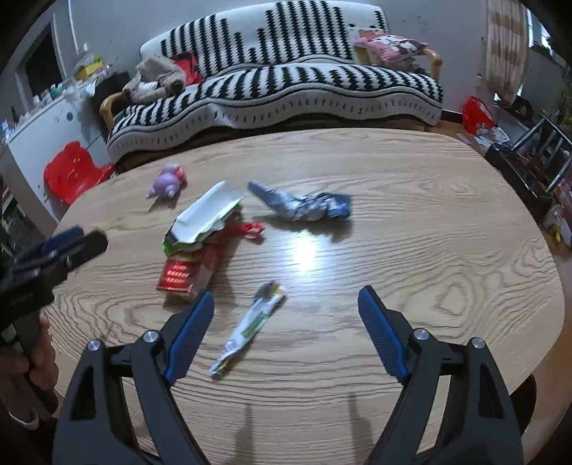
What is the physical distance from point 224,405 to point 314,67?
1.129 meters

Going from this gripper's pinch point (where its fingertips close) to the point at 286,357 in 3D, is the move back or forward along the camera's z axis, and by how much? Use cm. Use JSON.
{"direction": "forward", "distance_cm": 5.0}

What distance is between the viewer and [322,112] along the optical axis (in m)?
0.776

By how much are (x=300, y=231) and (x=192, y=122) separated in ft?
2.567

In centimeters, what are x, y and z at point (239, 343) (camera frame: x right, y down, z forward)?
(-4.3, 10.0, 17.8)

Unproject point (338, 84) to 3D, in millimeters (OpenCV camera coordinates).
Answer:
(201, -580, 694)

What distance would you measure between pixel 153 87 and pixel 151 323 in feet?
4.018

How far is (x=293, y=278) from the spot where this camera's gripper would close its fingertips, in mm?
101

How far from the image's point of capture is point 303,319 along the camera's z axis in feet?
0.657

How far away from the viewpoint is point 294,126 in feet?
2.691

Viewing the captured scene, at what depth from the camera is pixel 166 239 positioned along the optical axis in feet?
0.680

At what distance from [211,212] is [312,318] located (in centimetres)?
15.4

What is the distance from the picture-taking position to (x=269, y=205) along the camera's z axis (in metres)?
0.269

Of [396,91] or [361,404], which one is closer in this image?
[361,404]

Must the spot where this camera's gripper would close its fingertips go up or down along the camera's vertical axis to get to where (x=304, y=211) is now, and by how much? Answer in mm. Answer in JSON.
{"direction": "up", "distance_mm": 63}

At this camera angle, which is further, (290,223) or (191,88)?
(191,88)

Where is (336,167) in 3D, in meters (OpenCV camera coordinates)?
(0.080, -0.108, 0.339)

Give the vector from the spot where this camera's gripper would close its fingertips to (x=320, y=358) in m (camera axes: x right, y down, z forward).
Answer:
(0.029, 0.076, 0.045)

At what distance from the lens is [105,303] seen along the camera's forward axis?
0.735 feet

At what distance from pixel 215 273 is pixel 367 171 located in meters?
0.273

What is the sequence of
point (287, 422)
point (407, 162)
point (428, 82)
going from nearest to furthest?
point (287, 422) → point (407, 162) → point (428, 82)

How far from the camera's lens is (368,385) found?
0.151m

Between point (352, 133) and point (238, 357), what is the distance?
1.446 ft

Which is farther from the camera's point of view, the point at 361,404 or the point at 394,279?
the point at 394,279

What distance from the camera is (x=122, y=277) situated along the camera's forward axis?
0.251 m

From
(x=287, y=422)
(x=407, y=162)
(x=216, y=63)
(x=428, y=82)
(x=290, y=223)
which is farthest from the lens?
(x=216, y=63)

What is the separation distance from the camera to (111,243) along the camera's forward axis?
29.5 centimetres
